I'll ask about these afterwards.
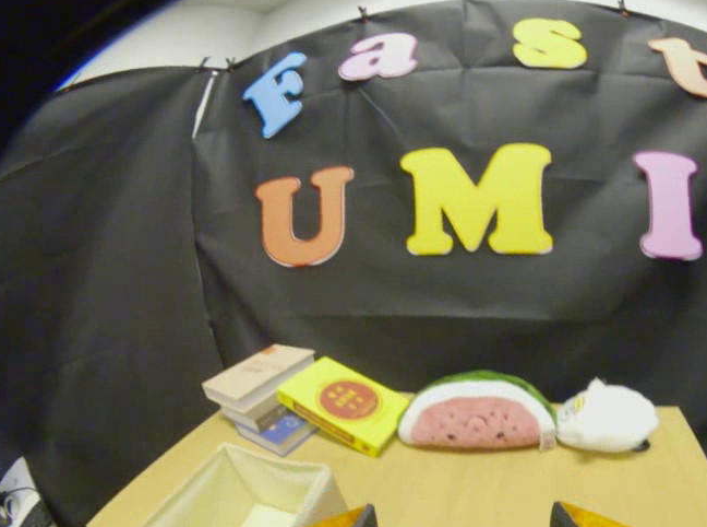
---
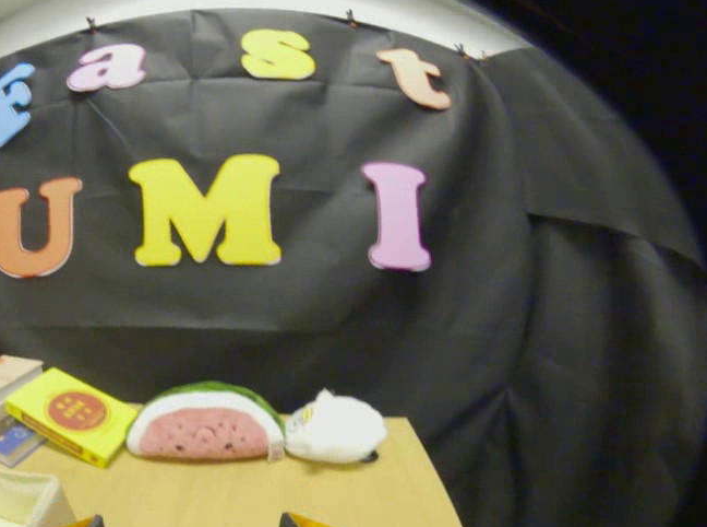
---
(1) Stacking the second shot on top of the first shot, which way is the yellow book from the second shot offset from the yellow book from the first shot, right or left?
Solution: left
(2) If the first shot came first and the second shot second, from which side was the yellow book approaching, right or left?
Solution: right
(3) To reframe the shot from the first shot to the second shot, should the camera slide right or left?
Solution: right
